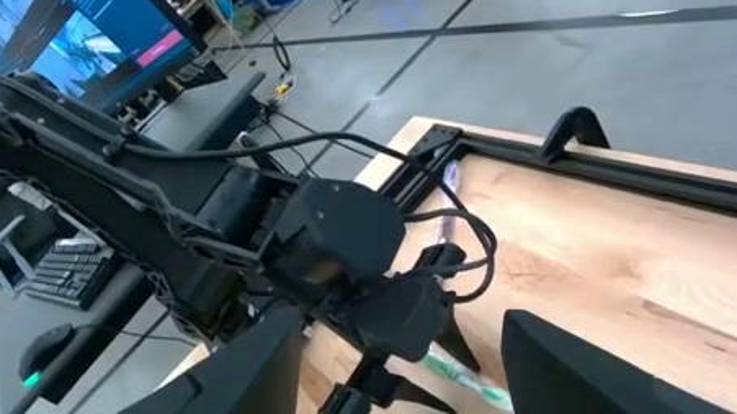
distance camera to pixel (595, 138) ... 59 centimeters
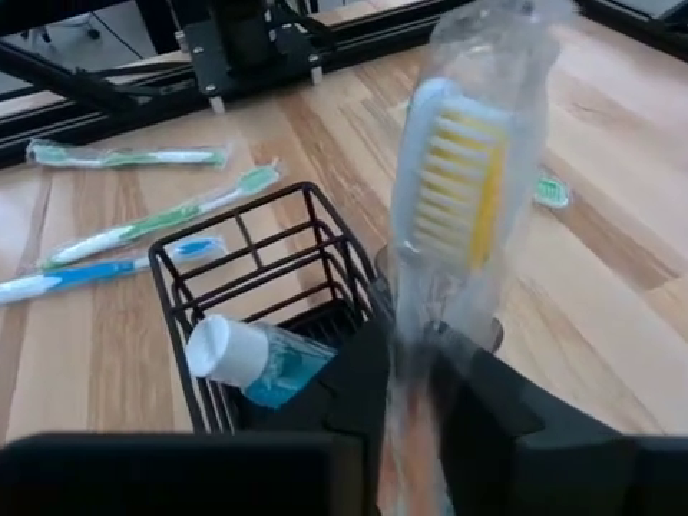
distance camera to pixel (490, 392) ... 7 centimeters
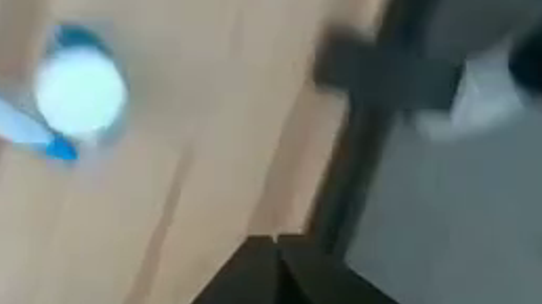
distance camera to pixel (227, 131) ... 27 centimeters
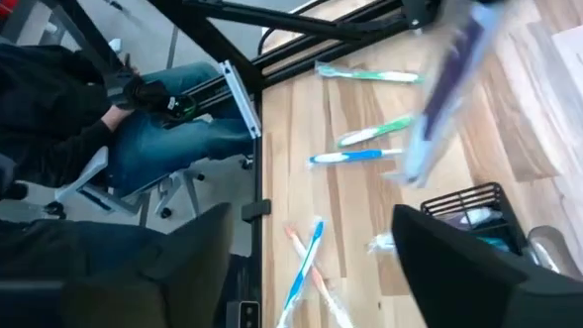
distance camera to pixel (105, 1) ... 379 centimeters
